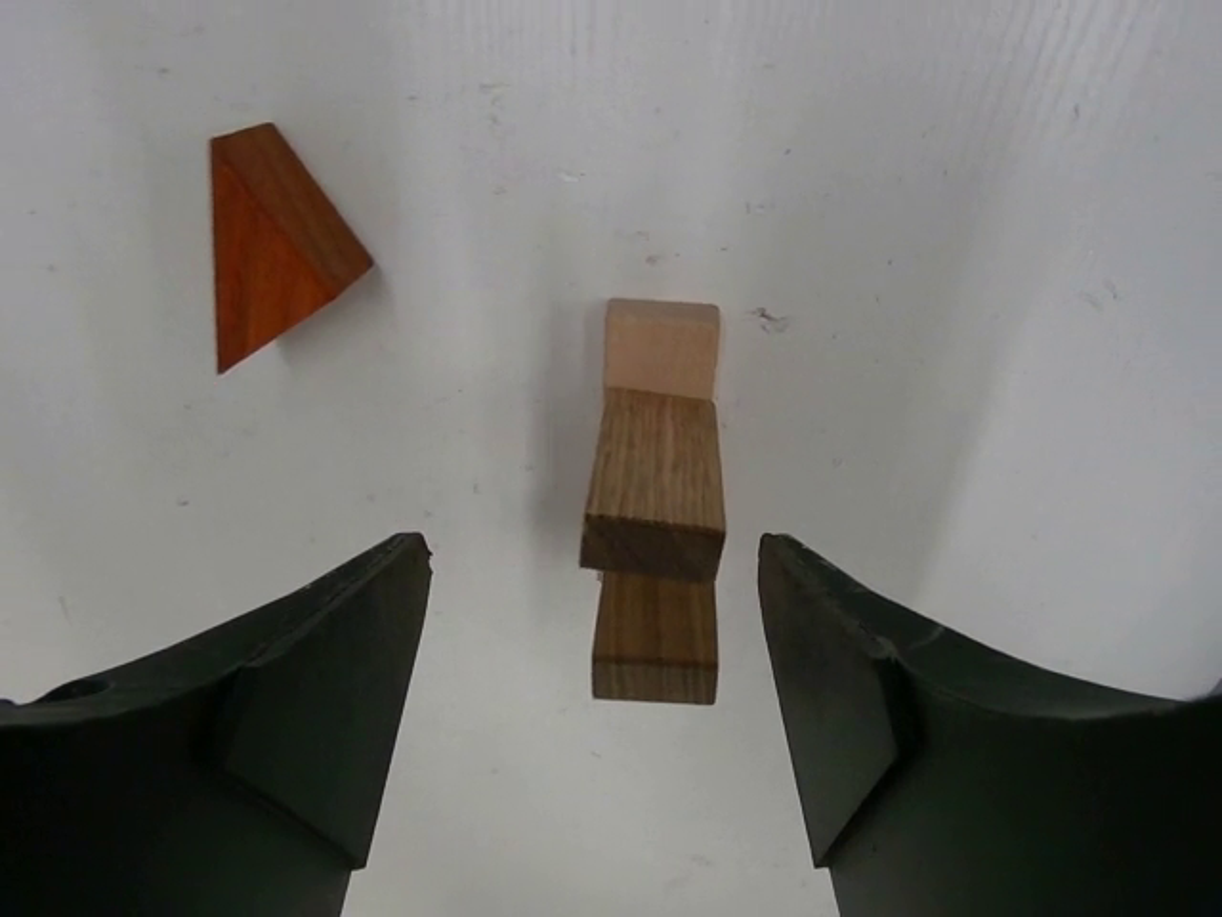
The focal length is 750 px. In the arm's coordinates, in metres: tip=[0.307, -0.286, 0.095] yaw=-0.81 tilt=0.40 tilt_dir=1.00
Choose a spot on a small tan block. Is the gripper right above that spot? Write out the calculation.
Small tan block: at (663, 344)
Spot straight below the gripper: (590, 537)
Error right in the picture ≈ 0.012 m
Error up in the picture ≈ 0.021 m
Picture right, in the arm's axes = (cos(yaw), sin(yaw)) = (cos(-0.81), sin(-0.81)) = (0.689, -0.724)
Picture up, in the arm's axes = (-sin(yaw), cos(yaw)) = (0.724, 0.689)
Move = error right × picture right + error up × picture up = 0.012 × (0.689, -0.724) + 0.021 × (0.724, 0.689) = (0.023, 0.006) m
Target = tip + move = (0.307, -0.286) + (0.023, 0.006) = (0.330, -0.280) m
Distance to move = √(0.023² + 0.006²) = 0.024 m
Lined up (within 0.02 m)? 0.024 ≥ 0.02, so no
